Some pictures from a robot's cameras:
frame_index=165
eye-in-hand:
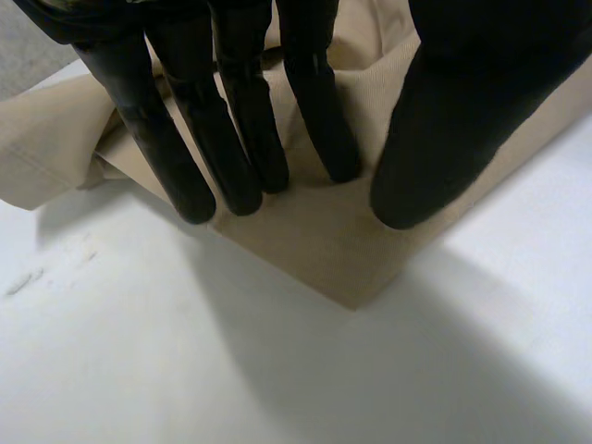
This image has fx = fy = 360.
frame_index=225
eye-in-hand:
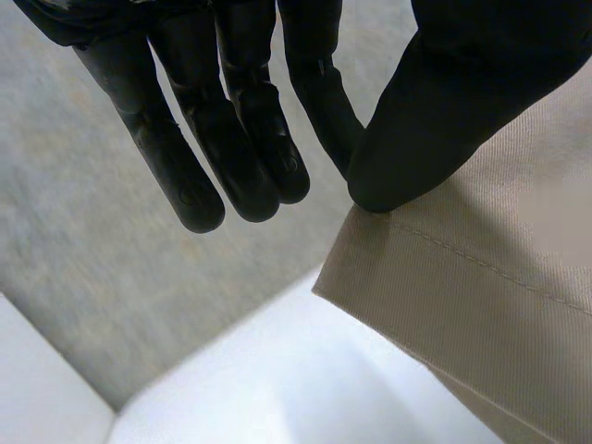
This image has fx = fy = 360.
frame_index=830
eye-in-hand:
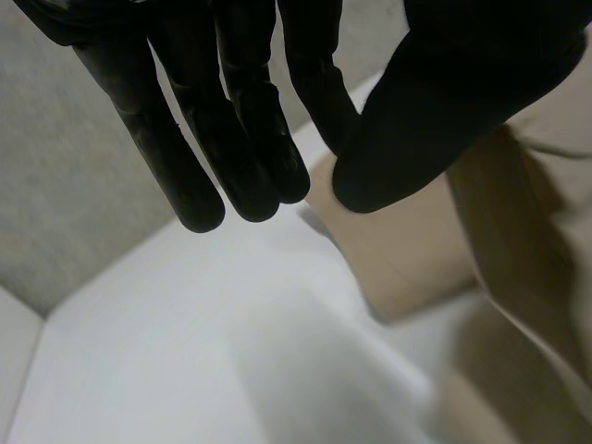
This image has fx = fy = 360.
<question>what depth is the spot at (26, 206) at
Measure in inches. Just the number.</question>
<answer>25.1</answer>
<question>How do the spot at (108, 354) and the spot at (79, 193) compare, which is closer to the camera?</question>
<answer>spot at (108, 354)</answer>
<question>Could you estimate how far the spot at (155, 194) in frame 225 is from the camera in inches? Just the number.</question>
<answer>22.9</answer>
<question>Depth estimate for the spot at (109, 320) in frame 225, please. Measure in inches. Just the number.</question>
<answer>23.5</answer>
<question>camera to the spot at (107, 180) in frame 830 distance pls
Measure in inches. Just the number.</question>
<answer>26.9</answer>
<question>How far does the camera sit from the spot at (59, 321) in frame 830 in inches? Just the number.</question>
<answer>25.2</answer>
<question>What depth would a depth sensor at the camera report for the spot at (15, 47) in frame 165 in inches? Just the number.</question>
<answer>23.4</answer>
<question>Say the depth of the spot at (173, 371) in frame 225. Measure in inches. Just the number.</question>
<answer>24.5</answer>
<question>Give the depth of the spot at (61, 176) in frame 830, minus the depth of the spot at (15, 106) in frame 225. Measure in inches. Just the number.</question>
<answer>5.0</answer>
